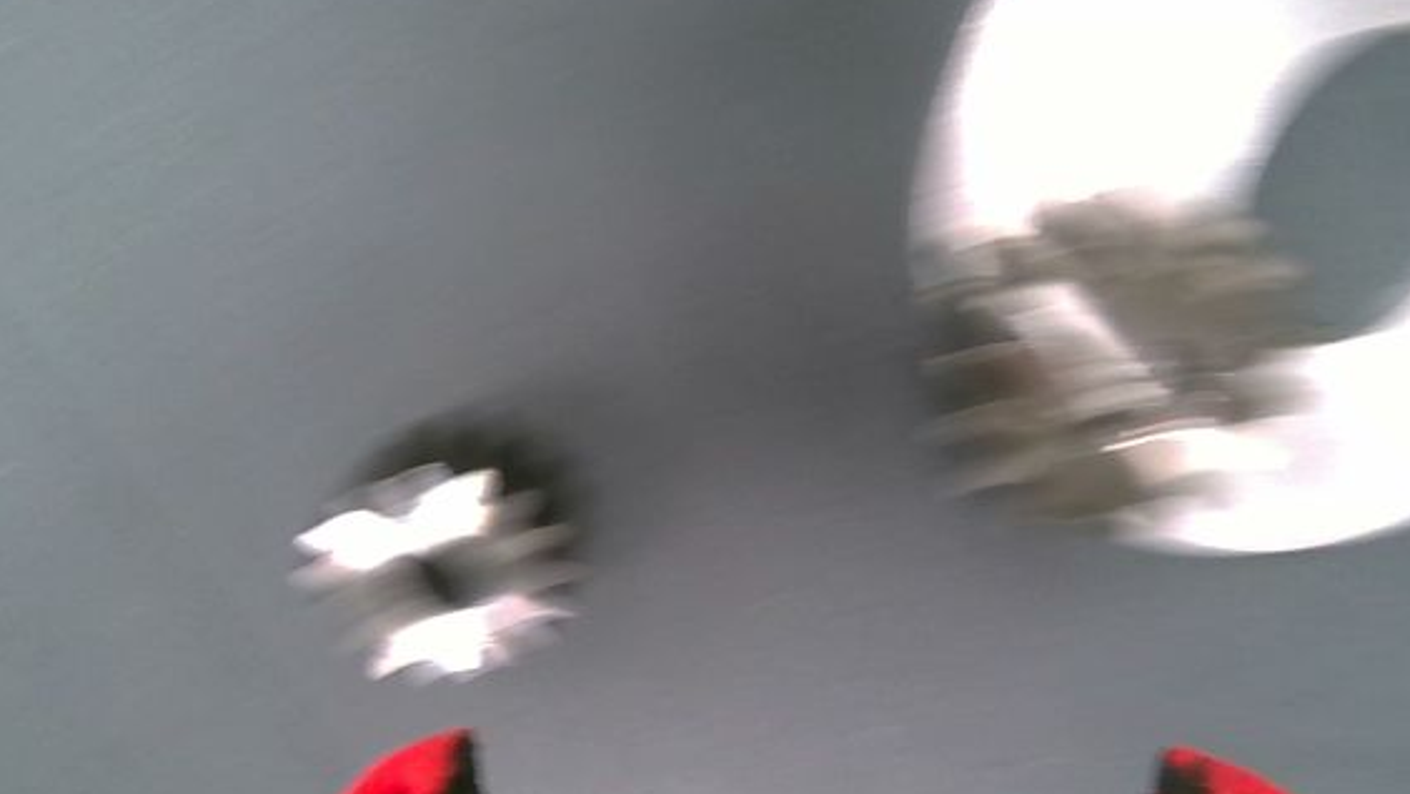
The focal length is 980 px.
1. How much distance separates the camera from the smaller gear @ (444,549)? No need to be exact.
~17 cm.
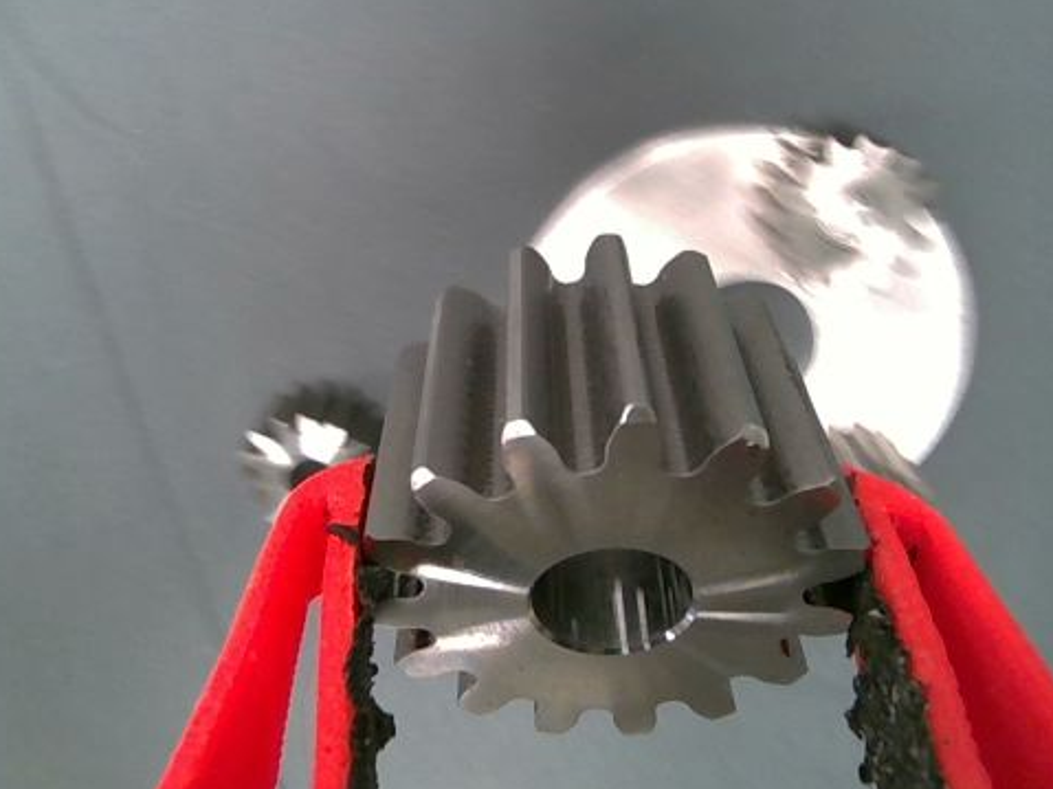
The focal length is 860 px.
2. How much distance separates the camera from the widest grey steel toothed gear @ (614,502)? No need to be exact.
~8 cm.
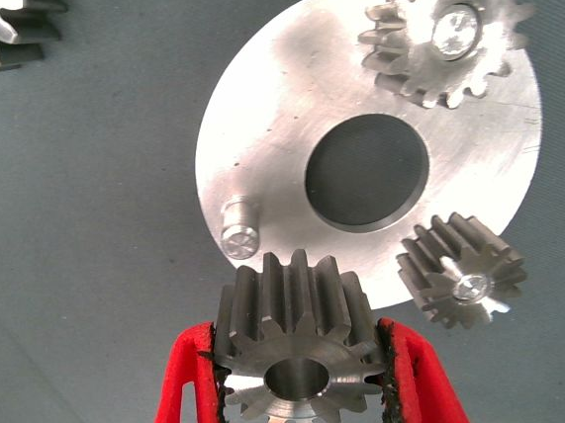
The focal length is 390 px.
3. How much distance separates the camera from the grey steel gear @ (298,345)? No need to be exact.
~8 cm.
